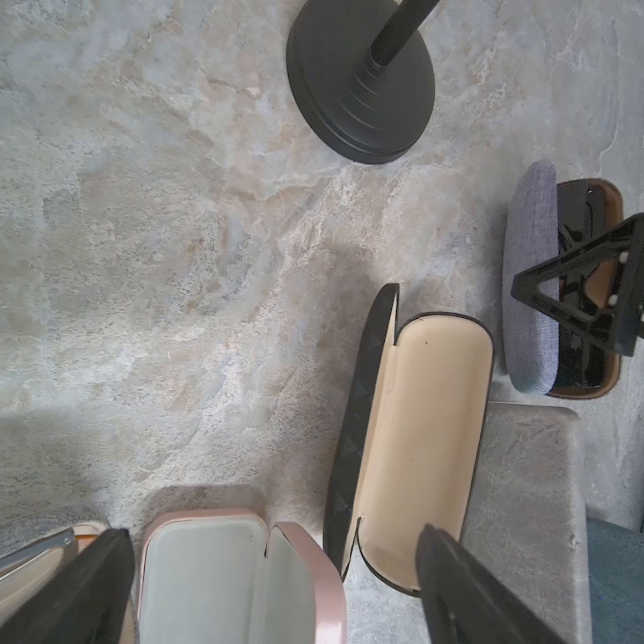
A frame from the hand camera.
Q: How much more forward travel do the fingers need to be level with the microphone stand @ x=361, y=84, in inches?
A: 8.7 in
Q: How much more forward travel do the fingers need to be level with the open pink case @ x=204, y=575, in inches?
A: 2.3 in
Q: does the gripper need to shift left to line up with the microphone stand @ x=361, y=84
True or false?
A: False
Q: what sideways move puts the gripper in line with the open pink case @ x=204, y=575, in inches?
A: 1.5 in left
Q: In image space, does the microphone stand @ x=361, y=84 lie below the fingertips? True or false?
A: False
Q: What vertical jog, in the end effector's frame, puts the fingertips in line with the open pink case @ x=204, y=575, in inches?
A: 4.3 in down
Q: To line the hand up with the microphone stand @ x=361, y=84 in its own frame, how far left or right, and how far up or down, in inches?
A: 2.2 in right; 4.8 in up
